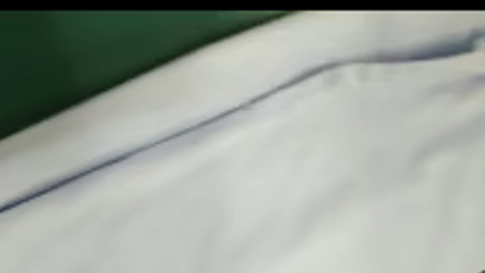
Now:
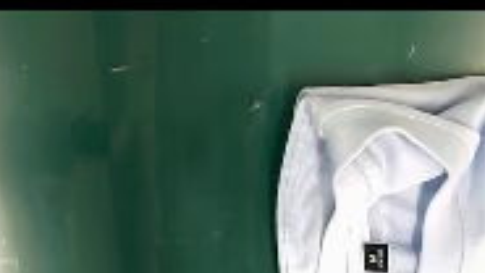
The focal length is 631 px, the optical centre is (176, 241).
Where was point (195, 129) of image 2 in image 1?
out of view
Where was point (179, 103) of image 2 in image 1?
out of view
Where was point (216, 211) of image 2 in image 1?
out of view
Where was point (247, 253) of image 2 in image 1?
out of view
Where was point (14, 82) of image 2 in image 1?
out of view
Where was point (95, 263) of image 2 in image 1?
out of view
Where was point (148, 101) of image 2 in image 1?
out of view
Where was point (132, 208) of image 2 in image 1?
out of view
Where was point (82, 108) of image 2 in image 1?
out of view
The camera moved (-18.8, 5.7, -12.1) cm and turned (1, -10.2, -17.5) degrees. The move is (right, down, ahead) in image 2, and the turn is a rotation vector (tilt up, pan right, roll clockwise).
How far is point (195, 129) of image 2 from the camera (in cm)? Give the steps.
Match in image 1: out of view, so can't triangulate
Depth ≈ 34.1 cm
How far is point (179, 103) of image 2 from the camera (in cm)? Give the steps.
Match in image 1: out of view, so can't triangulate
Depth ≈ 33.5 cm
